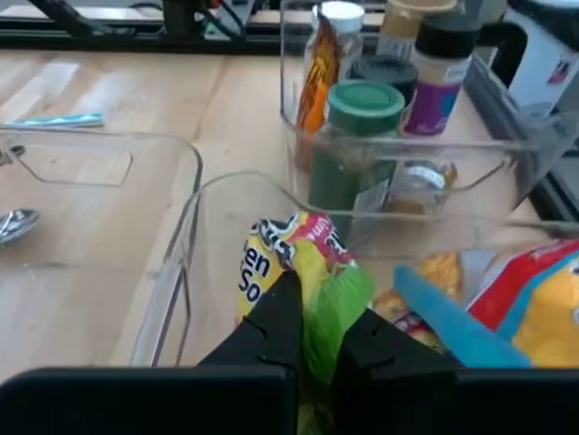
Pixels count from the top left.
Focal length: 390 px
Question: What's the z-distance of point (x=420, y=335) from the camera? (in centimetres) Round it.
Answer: 17 cm

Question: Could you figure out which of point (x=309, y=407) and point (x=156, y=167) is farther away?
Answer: point (x=156, y=167)

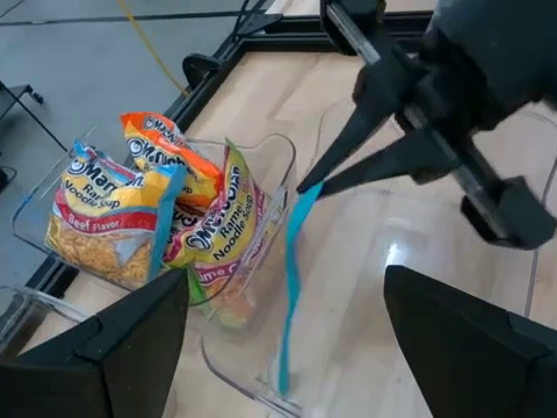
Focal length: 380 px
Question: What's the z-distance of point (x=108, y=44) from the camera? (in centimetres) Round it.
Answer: 300 cm

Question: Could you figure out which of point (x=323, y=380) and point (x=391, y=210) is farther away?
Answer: point (x=391, y=210)

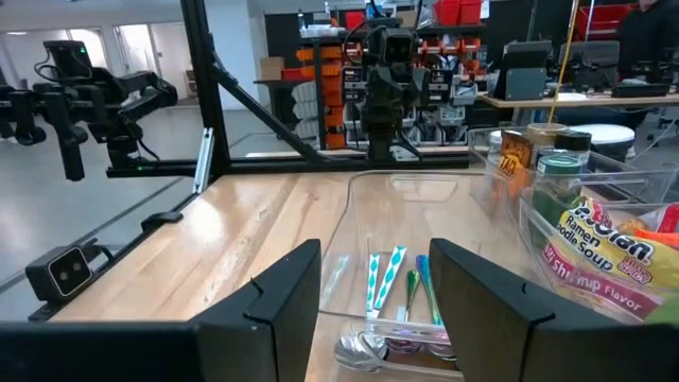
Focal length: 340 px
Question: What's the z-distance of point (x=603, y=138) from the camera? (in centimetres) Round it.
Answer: 185 cm

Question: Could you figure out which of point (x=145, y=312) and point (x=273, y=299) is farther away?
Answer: point (x=145, y=312)

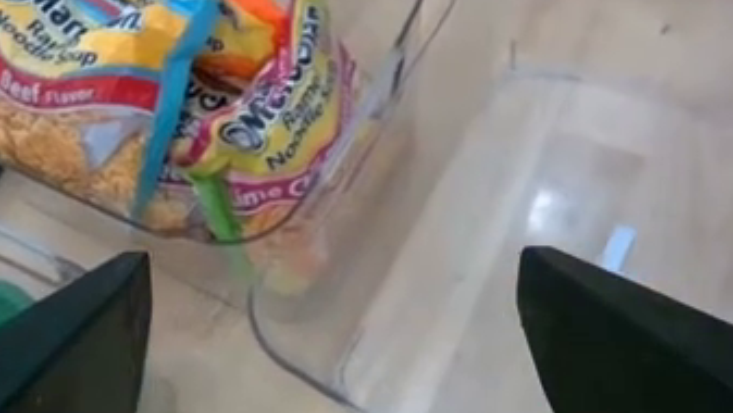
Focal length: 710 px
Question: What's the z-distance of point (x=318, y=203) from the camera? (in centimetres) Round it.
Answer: 32 cm

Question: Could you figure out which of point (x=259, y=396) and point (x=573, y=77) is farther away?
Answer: point (x=573, y=77)

